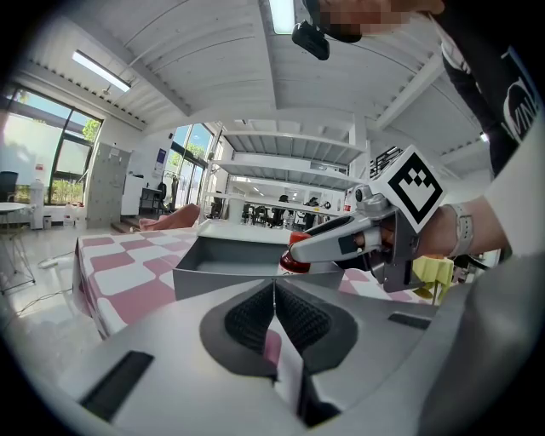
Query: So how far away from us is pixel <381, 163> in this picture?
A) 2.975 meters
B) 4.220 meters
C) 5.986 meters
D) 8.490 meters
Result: B) 4.220 meters
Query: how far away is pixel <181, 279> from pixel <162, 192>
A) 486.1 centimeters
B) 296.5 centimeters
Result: A) 486.1 centimeters
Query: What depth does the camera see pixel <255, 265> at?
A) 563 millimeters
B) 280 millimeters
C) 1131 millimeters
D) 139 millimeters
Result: B) 280 millimeters
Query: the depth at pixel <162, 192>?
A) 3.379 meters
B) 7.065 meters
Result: A) 3.379 meters
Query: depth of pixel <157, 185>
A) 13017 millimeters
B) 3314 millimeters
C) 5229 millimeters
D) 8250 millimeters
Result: B) 3314 millimeters
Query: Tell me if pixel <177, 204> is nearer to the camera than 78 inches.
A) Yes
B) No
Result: B) No
